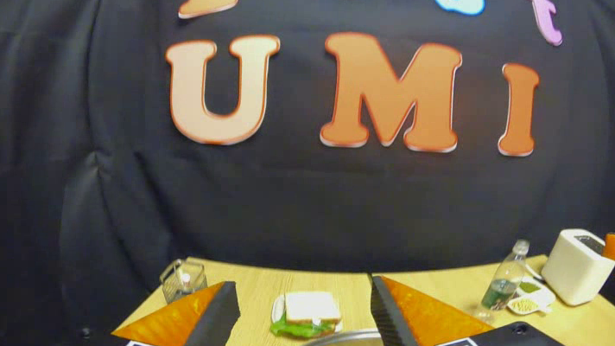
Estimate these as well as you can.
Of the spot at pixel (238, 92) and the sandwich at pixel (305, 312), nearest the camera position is the sandwich at pixel (305, 312).
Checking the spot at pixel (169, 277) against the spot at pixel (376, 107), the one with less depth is the spot at pixel (169, 277).
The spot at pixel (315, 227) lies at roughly 68.4 cm from the camera.
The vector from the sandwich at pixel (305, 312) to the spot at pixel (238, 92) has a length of 56.4 cm.
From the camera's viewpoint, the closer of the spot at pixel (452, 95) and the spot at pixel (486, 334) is the spot at pixel (486, 334).
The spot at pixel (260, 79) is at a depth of 60.1 cm.
